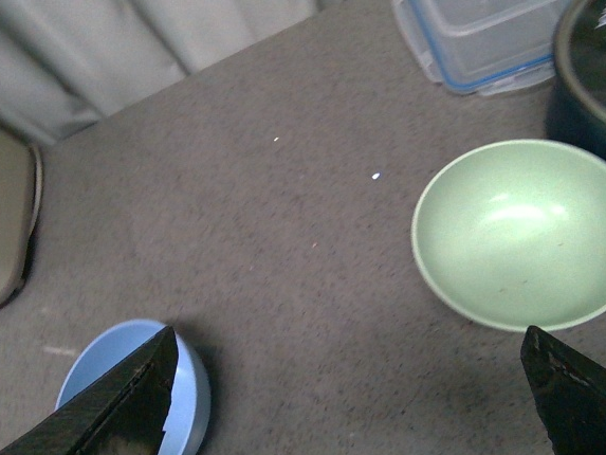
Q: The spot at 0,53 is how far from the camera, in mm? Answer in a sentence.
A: The distance from the camera to the spot at 0,53 is 457 millimeters.
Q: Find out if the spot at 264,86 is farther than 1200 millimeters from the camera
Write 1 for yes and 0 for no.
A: 0
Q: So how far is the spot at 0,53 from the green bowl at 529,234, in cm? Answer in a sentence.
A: Measured in 3D, the distance from the spot at 0,53 to the green bowl at 529,234 is 54.7 centimeters.
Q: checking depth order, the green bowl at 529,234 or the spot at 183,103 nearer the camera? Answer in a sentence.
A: Out of the green bowl at 529,234 and the spot at 183,103, closest to the camera is the green bowl at 529,234.
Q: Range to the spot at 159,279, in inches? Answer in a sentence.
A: The spot at 159,279 appears at a camera distance of 16.2 inches.
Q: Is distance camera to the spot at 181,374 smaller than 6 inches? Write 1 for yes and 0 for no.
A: 0
